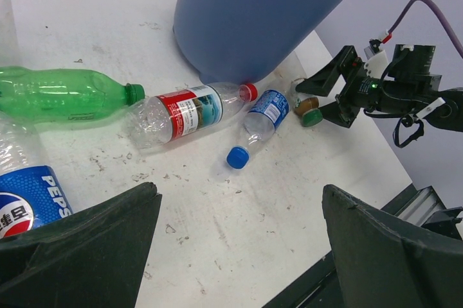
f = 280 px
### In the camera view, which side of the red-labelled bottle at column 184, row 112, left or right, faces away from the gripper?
left

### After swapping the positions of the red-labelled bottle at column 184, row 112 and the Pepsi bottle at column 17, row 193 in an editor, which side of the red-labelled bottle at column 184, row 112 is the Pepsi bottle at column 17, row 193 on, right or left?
right

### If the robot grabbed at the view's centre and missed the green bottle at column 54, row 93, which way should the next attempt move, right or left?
left

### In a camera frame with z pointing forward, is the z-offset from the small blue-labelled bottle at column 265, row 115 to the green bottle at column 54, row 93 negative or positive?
negative

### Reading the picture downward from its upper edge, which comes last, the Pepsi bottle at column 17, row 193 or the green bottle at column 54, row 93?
the Pepsi bottle

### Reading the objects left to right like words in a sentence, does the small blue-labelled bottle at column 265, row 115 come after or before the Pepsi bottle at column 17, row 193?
after

